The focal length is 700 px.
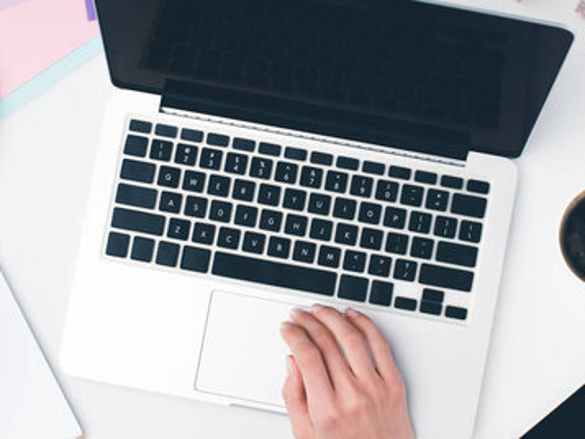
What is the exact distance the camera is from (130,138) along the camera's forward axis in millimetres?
769

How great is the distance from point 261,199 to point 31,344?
1.03 feet

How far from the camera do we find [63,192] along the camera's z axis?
817mm

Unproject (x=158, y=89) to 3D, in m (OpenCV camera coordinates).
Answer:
(-0.15, -0.14, 0.77)

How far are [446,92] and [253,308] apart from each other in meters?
0.31

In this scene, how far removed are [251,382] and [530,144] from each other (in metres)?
0.42

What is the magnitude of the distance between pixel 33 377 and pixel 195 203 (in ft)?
0.90

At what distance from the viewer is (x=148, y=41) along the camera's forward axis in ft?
2.34

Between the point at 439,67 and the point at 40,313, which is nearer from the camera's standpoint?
the point at 439,67

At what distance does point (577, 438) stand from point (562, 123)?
359mm

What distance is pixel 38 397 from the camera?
2.63 ft

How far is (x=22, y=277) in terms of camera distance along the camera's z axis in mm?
812

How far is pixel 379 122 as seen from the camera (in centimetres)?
75

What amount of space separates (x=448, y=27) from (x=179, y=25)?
260 millimetres

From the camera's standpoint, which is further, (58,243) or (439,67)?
(58,243)

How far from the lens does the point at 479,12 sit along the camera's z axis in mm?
599

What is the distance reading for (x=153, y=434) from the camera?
0.81m

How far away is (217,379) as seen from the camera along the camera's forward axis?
0.78 meters

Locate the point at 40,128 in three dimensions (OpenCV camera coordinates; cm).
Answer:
(-30, -11, 82)

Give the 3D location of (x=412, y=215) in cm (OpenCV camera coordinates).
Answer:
(13, 0, 78)
